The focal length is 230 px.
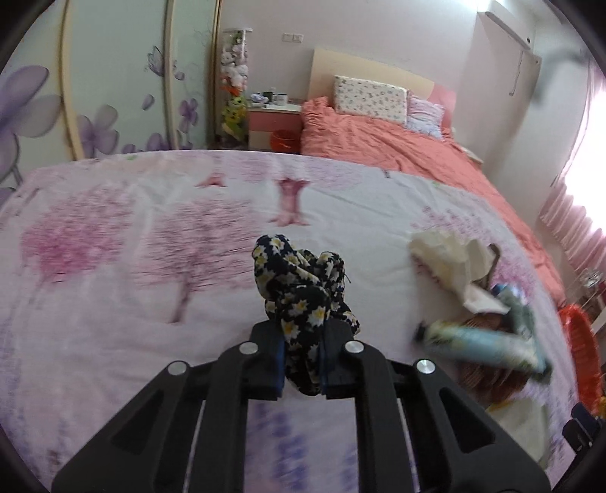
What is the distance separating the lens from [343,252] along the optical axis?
0.695 feet

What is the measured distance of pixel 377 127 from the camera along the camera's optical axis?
57.56 inches

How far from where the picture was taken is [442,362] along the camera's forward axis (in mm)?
142

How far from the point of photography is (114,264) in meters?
0.163

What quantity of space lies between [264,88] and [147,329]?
2.146 meters

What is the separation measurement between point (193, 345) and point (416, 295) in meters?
0.184

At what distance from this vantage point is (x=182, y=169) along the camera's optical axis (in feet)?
0.930

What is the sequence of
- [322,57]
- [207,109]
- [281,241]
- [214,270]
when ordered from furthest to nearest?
[207,109] → [322,57] → [214,270] → [281,241]

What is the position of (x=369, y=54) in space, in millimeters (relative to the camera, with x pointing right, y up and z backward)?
(591, 1683, -1441)

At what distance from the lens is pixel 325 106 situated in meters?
1.541

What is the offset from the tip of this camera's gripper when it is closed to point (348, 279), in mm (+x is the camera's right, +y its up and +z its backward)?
(39, 8, -60)

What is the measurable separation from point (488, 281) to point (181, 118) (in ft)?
5.652

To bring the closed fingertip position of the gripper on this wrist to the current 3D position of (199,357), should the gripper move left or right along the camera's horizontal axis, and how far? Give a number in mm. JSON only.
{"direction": "left", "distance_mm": 66}

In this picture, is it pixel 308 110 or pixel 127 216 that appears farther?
pixel 308 110

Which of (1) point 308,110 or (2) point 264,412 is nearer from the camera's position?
(2) point 264,412

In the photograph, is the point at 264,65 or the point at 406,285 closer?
the point at 406,285

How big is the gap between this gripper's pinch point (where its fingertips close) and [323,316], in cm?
4.1

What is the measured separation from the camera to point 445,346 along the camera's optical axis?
0.133 m

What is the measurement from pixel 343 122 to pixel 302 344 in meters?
1.592

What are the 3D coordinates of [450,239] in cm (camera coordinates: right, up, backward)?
(13.2, 0.7, -17.6)

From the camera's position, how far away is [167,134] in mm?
1164

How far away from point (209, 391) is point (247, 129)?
2087 mm

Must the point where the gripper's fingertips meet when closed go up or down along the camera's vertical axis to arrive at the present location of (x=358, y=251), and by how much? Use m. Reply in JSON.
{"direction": "up", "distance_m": 0.031}

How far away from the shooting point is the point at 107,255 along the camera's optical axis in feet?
0.549

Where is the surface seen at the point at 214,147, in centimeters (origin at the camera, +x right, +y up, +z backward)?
(-80.5, 92.5, -190.0)

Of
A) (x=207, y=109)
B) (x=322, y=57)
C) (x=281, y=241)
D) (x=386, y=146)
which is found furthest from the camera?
(x=207, y=109)

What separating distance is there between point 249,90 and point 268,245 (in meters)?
2.158
